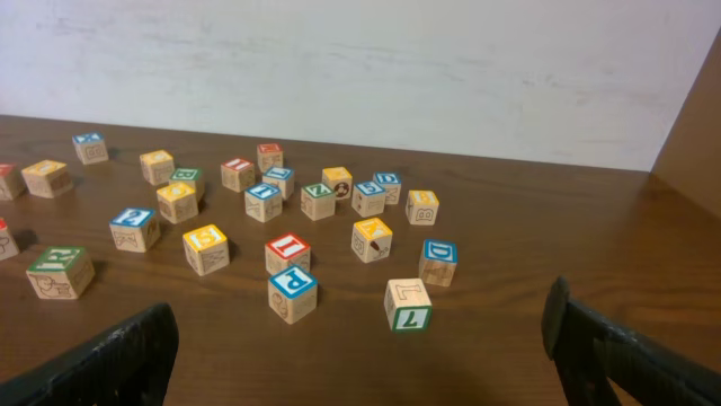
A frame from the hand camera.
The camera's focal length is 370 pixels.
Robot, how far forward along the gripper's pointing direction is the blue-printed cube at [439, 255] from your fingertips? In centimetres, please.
Approx. 22cm.
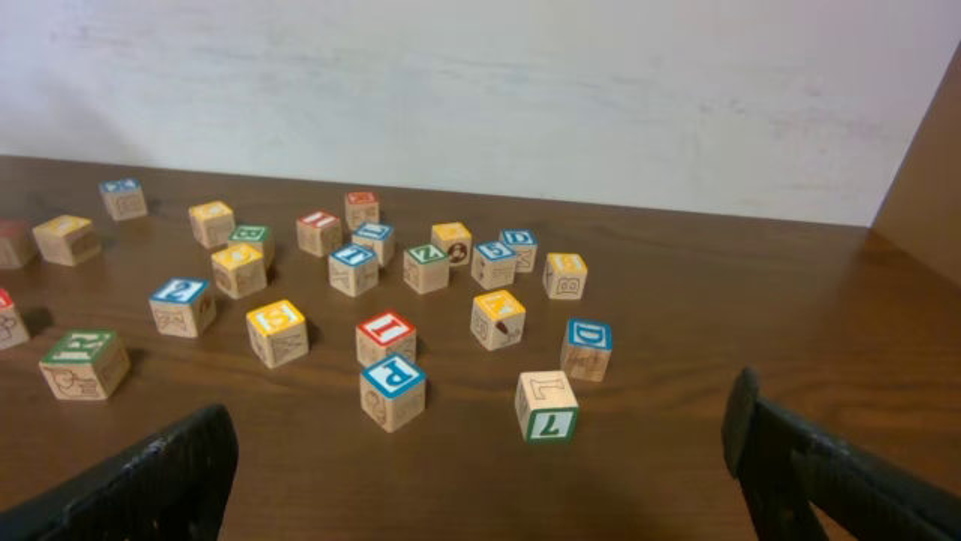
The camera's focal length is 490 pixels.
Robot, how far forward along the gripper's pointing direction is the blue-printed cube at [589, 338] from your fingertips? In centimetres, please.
Approx. 22cm.
